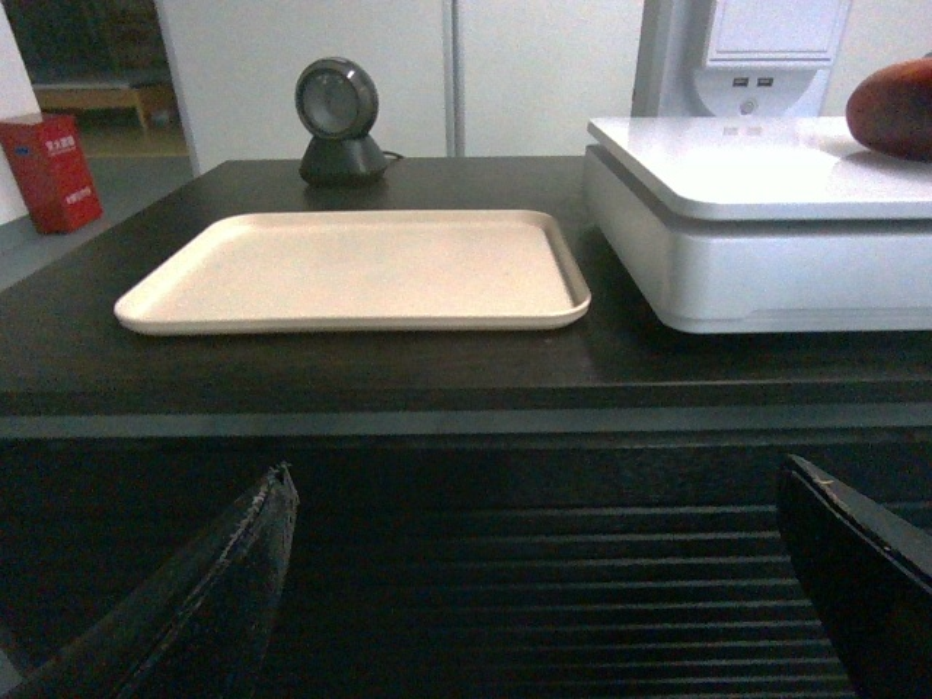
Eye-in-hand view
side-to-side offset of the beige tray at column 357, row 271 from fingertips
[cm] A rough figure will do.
Left by 10cm
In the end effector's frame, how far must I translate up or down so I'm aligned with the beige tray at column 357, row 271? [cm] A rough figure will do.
Down by 10cm
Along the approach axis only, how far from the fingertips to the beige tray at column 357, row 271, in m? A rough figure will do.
Around 0.35m
